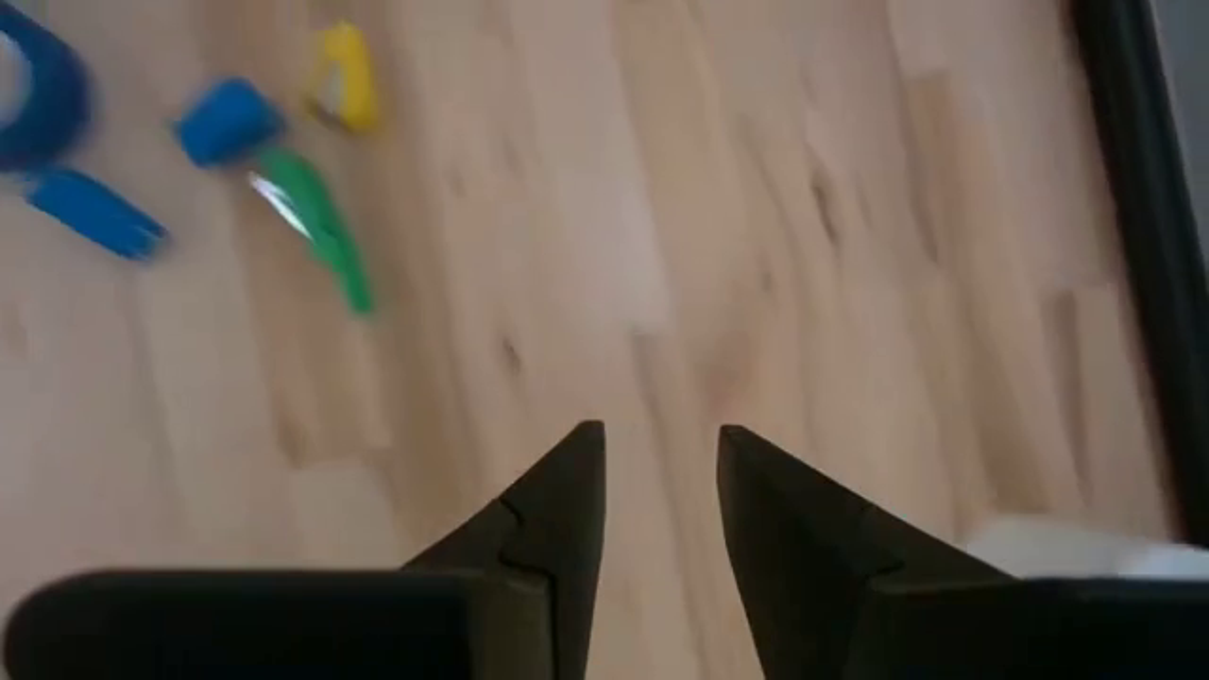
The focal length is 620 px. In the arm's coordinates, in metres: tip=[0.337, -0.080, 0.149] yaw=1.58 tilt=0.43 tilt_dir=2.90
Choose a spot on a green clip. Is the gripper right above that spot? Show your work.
Green clip: at (288, 182)
Going straight down, the gripper lands at: (585, 405)
Gap right in the picture: about -0.123 m
Gap up in the picture: about 0.090 m
Picture right, in the arm's axes = (cos(yaw), sin(yaw)) = (cos(1.58), sin(1.58)) = (-0.009, 1.000)
Picture up, in the arm's axes = (-sin(yaw), cos(yaw)) = (-1.000, -0.009)
Move = gap right * picture right + gap up * picture up = -0.123 * (-0.009, 1.000) + 0.090 * (-1.000, -0.009) = (-0.089, -0.124) m
Goal = tip + move = (0.337, -0.080) + (-0.089, -0.124) = (0.248, -0.204) m
Distance to move = sqrt((-0.089)^2 + (-0.124)^2) = 0.153 m
Lined up (within 0.02 m)? 0.153 >= 0.02, so no
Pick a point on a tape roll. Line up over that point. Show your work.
Tape roll: at (44, 119)
Going straight down, the gripper lands at: (585, 405)
Gap right in the picture: about -0.210 m
Gap up in the picture: about 0.109 m
Picture right, in the arm's axes = (cos(yaw), sin(yaw)) = (cos(1.58), sin(1.58)) = (-0.009, 1.000)
Picture up, in the arm's axes = (-sin(yaw), cos(yaw)) = (-1.000, -0.009)
Move = gap right * picture right + gap up * picture up = -0.210 * (-0.009, 1.000) + 0.109 * (-1.000, -0.009) = (-0.107, -0.211) m
Goal = tip + move = (0.337, -0.080) + (-0.107, -0.211) = (0.230, -0.291) m
Distance to move = sqrt((-0.107)^2 + (-0.211)^2) = 0.237 m
Lined up already (within 0.02 m)? 0.237 >= 0.02, so no
